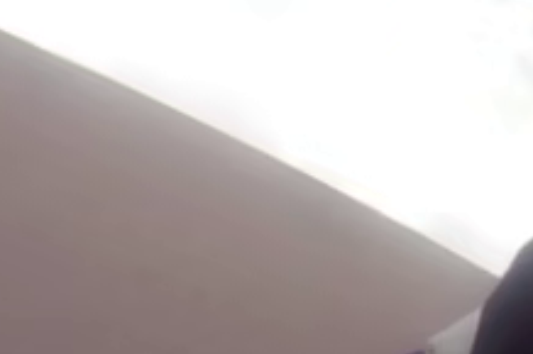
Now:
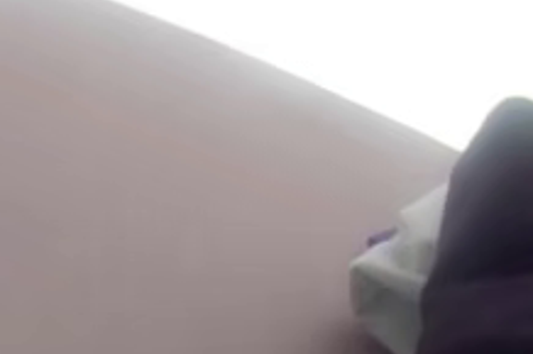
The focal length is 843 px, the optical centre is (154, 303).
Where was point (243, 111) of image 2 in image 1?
[282, 224]
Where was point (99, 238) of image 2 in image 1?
[139, 347]
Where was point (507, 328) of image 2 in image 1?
out of view
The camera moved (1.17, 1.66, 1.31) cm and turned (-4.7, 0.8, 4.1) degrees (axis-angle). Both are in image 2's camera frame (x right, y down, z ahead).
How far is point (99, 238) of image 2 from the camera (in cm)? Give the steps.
In image 1: (139, 347)
Lens distortion: small
Corrected for the turn = (139, 347) rotated by (4.7, -0.8, -4.1) degrees = (128, 279)
Disparity in y = 279 - 238 = 41 px
Pixels from centre = 279 - 303 = -24 px
Depth = (focal length × move down - pixels from centre × move ahead) / disparity = (843 × 1.66 - (-24) × 1.31) / 41 = (1399.38 - (-31.44)) / 41 = 1430.82 / 41 = 34.9 cm
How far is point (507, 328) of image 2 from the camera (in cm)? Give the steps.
In image 1: out of view, so can't triangulate
Depth by eye ≈ 23.9 cm
